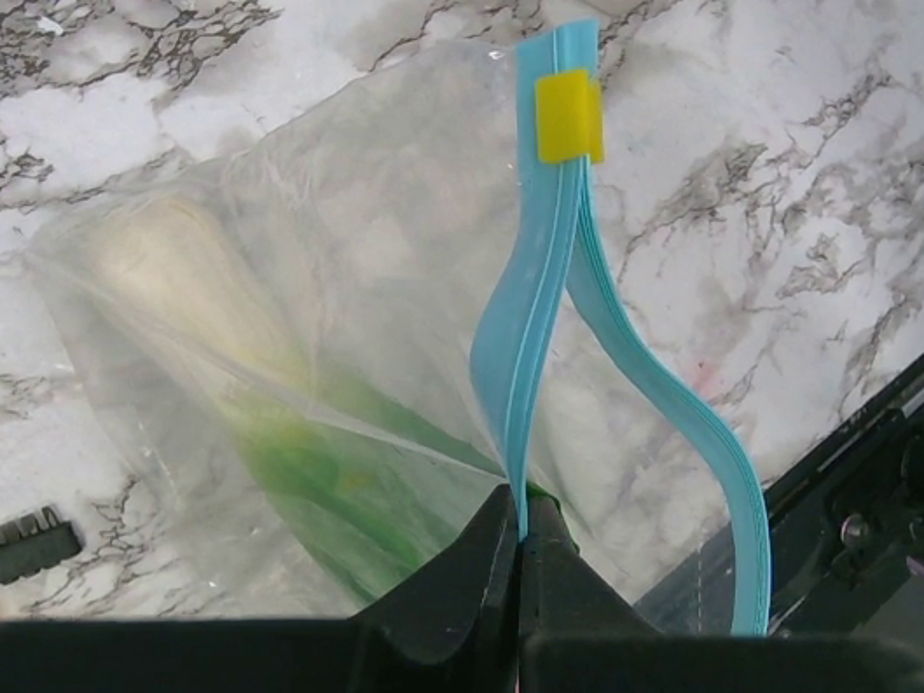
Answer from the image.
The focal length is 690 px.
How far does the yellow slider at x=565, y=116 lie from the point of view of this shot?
11 centimeters

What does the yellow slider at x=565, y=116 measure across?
1 centimeter

